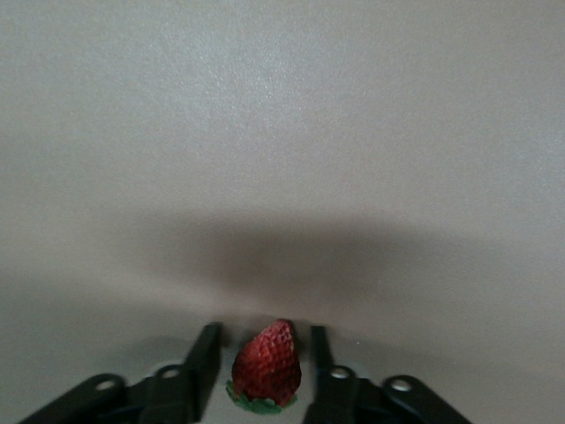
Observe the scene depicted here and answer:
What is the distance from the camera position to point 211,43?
0.444 feet

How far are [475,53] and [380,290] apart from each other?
10.4cm

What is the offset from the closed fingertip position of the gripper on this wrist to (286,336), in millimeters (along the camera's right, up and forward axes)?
(11, 12, -22)

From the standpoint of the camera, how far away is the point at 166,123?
0.14 meters

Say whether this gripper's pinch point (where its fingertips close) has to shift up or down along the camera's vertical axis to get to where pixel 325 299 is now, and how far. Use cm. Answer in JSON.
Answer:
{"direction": "up", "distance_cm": 2.6}

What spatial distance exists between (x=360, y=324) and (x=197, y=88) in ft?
0.40

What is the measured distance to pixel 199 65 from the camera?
13.7 centimetres

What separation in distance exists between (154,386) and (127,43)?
0.419 ft

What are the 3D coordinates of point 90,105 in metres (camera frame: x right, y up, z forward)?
(-0.080, 0.045, 0.139)

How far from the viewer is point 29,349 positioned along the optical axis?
0.507 ft

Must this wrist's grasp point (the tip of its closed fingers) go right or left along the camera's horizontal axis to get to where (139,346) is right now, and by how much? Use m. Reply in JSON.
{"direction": "left", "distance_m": 0.055}

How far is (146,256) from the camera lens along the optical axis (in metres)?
0.15

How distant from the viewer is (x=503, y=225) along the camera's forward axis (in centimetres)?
14.6

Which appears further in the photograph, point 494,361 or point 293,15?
point 494,361

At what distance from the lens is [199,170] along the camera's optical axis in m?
0.14

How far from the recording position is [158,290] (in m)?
0.15

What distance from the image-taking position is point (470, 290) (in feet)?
0.49

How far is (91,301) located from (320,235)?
0.11 meters

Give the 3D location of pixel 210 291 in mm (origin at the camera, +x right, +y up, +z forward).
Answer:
(-33, -33, 150)

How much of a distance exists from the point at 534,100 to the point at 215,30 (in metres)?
0.13

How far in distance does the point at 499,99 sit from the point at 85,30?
0.17 m

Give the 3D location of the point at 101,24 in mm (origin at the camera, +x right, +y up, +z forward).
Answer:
(-73, 76, 134)

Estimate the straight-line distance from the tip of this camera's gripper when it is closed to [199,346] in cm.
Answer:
3.8
